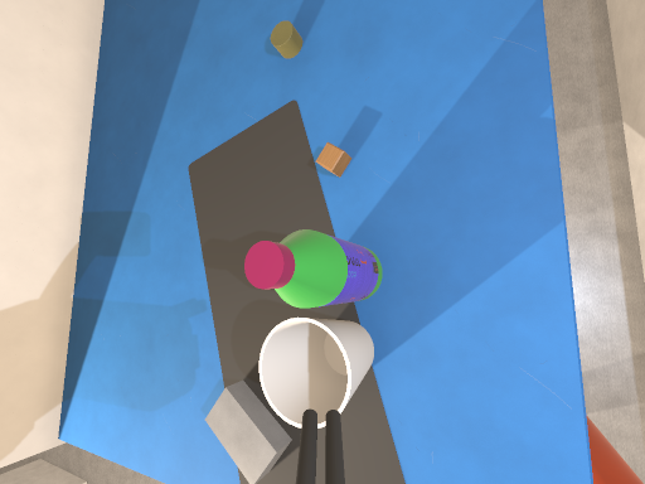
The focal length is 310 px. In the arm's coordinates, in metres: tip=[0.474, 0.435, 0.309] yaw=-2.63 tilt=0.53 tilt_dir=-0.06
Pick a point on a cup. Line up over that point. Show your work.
Cup: at (314, 366)
Spot straight below the gripper: (427, 329)
Gap right in the image ≈ -0.106 m
Gap up in the image ≈ -0.042 m
Image right, in the arm's axes = (cos(yaw), sin(yaw)) = (cos(-2.63), sin(-2.63)) = (-0.872, -0.490)
Image up, in the arm's axes = (-sin(yaw), cos(yaw)) = (0.490, -0.872)
Move = gap right × image right + gap up × image up = -0.106 × (-0.872, -0.490) + (-0.042) × (0.490, -0.872) = (0.072, 0.089) m
Goal = tip + move = (0.474, 0.435) + (0.072, 0.089) = (0.546, 0.524) m
Distance to move = √(0.072² + 0.089²) = 0.114 m
Lined up already (within 0.02 m)? 0.114 ≥ 0.02, so no
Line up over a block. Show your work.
Block: at (334, 159)
Spot straight below the gripper: (427, 329)
Gap right in the image ≈ -0.090 m
Gap up in the image ≈ 0.174 m
Image right, in the arm's axes = (cos(yaw), sin(yaw)) = (cos(-2.63), sin(-2.63)) = (-0.872, -0.490)
Image up, in the arm's axes = (-sin(yaw), cos(yaw)) = (0.490, -0.872)
Move = gap right × image right + gap up × image up = -0.090 × (-0.872, -0.490) + 0.174 × (0.490, -0.872) = (0.164, -0.108) m
Goal = tip + move = (0.474, 0.435) + (0.164, -0.108) = (0.638, 0.327) m
Distance to move = √(0.164² + (-0.108)²) = 0.196 m
Lined up already (within 0.02 m)? 0.196 ≥ 0.02, so no
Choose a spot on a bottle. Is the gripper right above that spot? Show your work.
Bottle: at (314, 269)
Spot straight below the gripper: (427, 329)
Gap right in the image ≈ -0.054 m
Gap up in the image ≈ 0.051 m
Image right, in the arm's axes = (cos(yaw), sin(yaw)) = (cos(-2.63), sin(-2.63)) = (-0.872, -0.490)
Image up, in the arm's axes = (-sin(yaw), cos(yaw)) = (0.490, -0.872)
Move = gap right × image right + gap up × image up = -0.054 × (-0.872, -0.490) + 0.051 × (0.490, -0.872) = (0.072, -0.018) m
Goal = tip + move = (0.474, 0.435) + (0.072, -0.018) = (0.546, 0.417) m
Distance to move = √(0.072² + (-0.018)²) = 0.074 m
Lined up (within 0.02 m)? 0.074 ≥ 0.02, so no
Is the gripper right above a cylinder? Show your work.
Cylinder: at (286, 39)
Spot straight below the gripper: (427, 329)
Gap right in the image ≈ -0.158 m
Gap up in the image ≈ 0.341 m
Image right, in the arm's axes = (cos(yaw), sin(yaw)) = (cos(-2.63), sin(-2.63)) = (-0.872, -0.490)
Image up, in the arm's axes = (-sin(yaw), cos(yaw)) = (0.490, -0.872)
Move = gap right × image right + gap up × image up = -0.158 × (-0.872, -0.490) + 0.341 × (0.490, -0.872) = (0.305, -0.220) m
Goal = tip + move = (0.474, 0.435) + (0.305, -0.220) = (0.779, 0.215) m
Distance to move = √(0.305² + (-0.220)²) = 0.376 m
Lined up (within 0.02 m)? 0.376 ≥ 0.02, so no
